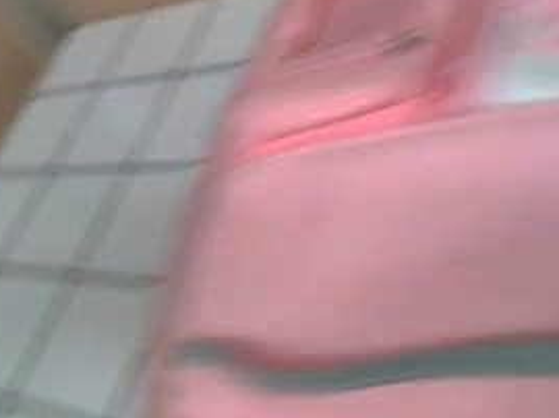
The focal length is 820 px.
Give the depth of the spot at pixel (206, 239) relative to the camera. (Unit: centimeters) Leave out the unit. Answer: 37.1
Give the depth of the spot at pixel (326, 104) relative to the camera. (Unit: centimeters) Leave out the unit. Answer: 36.6
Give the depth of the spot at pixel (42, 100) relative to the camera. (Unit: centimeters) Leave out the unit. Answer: 79.4
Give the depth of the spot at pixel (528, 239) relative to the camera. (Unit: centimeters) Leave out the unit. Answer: 28.1
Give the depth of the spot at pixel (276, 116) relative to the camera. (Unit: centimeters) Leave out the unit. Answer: 38.0
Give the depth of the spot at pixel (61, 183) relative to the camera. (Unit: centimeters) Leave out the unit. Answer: 68.7
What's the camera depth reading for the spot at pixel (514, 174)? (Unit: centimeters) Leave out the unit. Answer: 30.1
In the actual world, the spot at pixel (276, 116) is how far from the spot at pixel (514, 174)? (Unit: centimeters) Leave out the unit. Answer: 11.9
